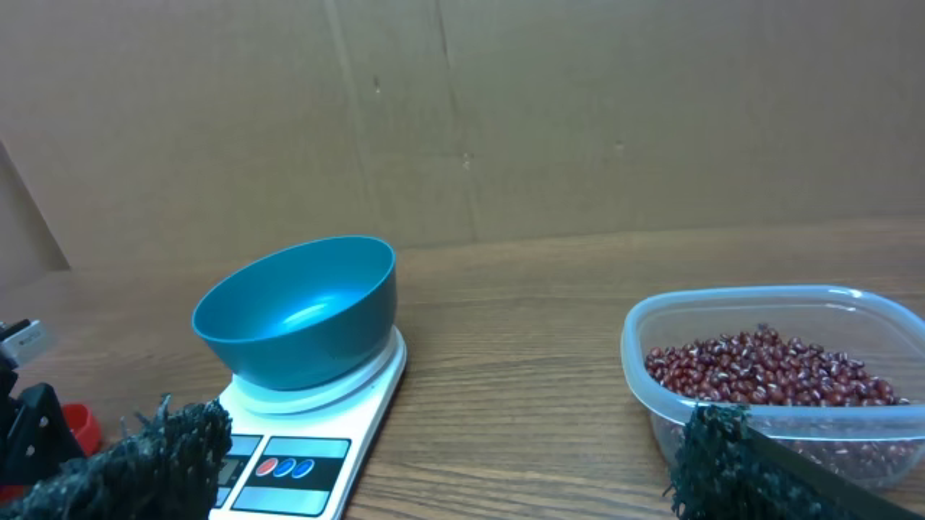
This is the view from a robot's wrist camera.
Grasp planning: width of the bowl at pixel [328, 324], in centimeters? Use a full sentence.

The estimated width of the bowl at pixel [328, 324] is 14.0 cm.

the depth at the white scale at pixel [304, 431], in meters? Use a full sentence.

The depth of the white scale at pixel [304, 431] is 0.346 m.

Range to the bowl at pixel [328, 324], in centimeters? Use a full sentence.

The camera is separated from the bowl at pixel [328, 324] by 32.8 cm.

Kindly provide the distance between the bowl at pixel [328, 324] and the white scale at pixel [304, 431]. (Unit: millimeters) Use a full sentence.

In the real scene, the bowl at pixel [328, 324] and the white scale at pixel [304, 431] are separated by 87 mm, point to point.

